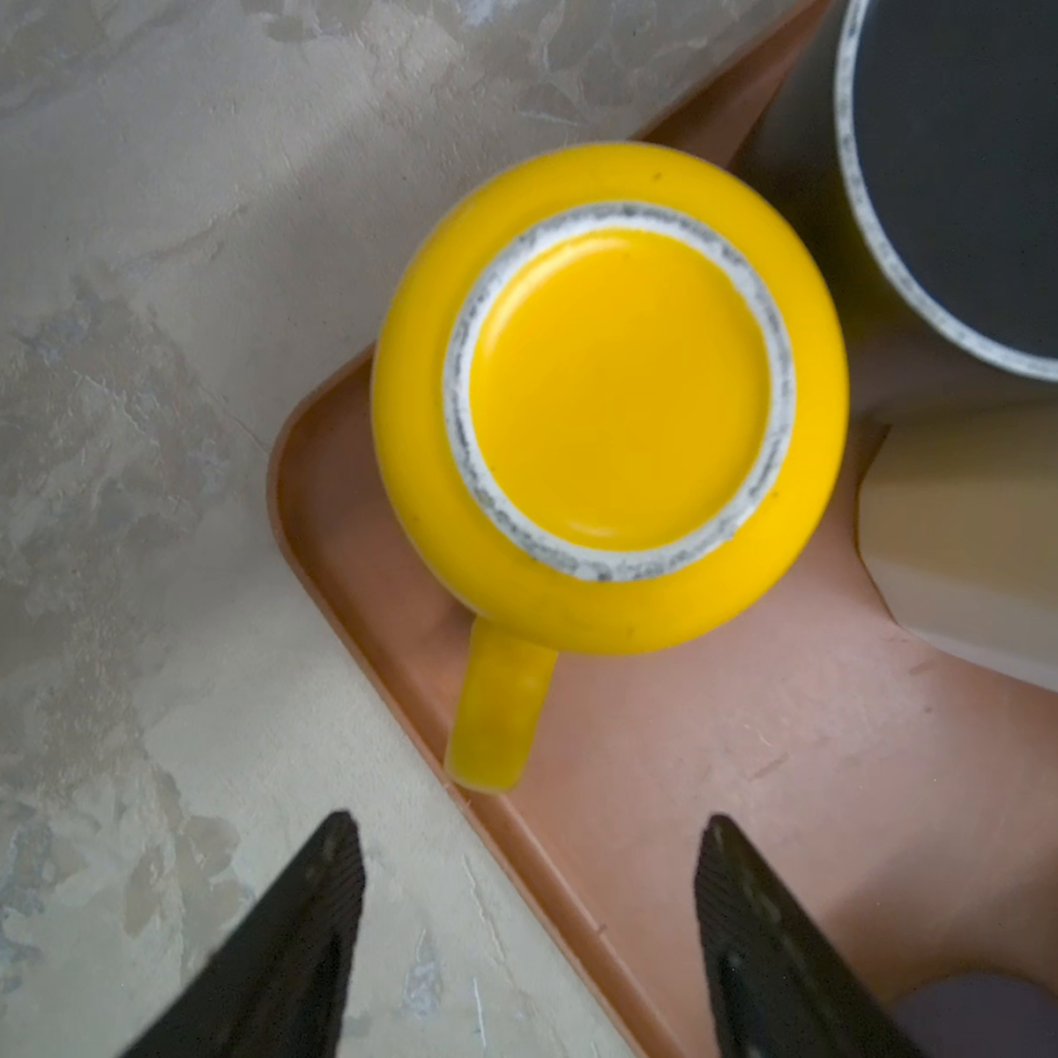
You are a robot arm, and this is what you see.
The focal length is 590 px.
When handing tools across in bottom-to-top image order, which of the handle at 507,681 or the yellow mug passes over last?
Answer: The yellow mug
Pulling the brown tray at 918,784 to centre it in the picture: is the leading edge its right or left side?
Answer: Left
In OpenGL-style texture coordinates with v = 0 at the bottom of the image, which has the smaller v, the handle or the yellow mug?
Answer: The handle
